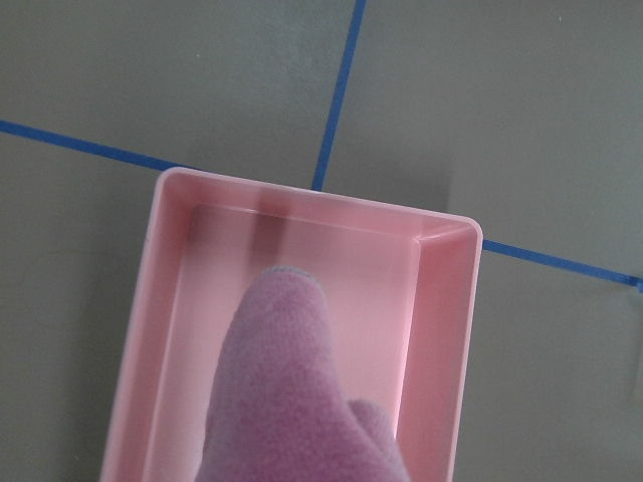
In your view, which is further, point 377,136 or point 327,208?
point 377,136

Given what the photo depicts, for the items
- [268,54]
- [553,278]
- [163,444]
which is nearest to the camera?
[163,444]

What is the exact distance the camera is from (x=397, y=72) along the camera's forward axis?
0.46m

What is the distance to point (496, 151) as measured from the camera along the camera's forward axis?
1.553 feet

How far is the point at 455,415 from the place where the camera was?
350mm

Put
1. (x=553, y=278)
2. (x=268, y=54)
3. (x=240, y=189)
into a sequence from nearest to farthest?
1. (x=240, y=189)
2. (x=268, y=54)
3. (x=553, y=278)

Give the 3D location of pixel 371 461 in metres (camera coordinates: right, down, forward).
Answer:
(0.014, 0.063, 0.133)

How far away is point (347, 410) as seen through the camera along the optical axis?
0.15 m

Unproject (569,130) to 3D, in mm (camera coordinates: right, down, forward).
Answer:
(258, -115, 486)

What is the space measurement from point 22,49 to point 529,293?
1.744 ft

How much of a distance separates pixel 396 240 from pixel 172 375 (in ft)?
0.79

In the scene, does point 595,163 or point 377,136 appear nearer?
point 377,136

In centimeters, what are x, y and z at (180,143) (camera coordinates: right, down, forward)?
(-13.1, -8.9, 42.9)

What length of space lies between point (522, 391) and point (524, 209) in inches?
7.19

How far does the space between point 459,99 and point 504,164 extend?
8.0cm

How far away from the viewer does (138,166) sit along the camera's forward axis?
0.42m

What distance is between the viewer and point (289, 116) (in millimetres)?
445

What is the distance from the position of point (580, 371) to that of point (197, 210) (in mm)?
413

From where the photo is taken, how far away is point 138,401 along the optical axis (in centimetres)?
35.2

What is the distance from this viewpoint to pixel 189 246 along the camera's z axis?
42.3 cm

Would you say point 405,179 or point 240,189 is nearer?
point 240,189

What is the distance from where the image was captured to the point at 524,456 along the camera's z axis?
45.9cm

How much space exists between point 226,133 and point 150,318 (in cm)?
18.5
